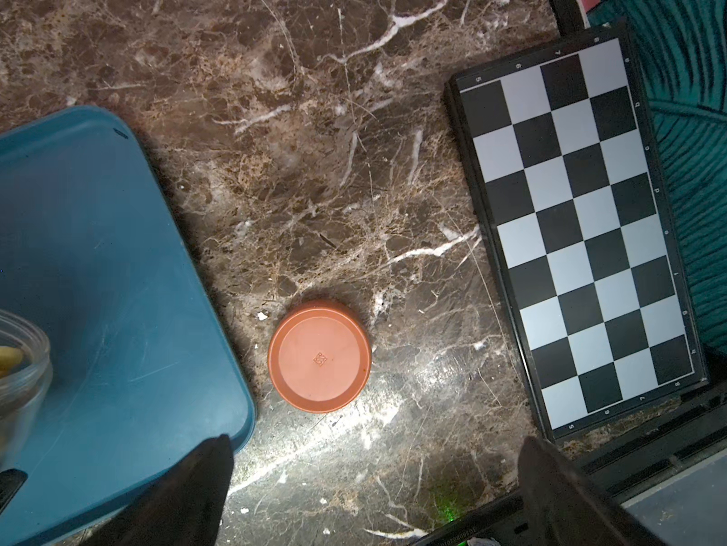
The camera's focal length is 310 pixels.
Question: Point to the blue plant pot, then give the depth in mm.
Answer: I don't see the blue plant pot anywhere in the frame.

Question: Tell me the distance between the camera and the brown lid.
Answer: It's about 238 millimeters away.

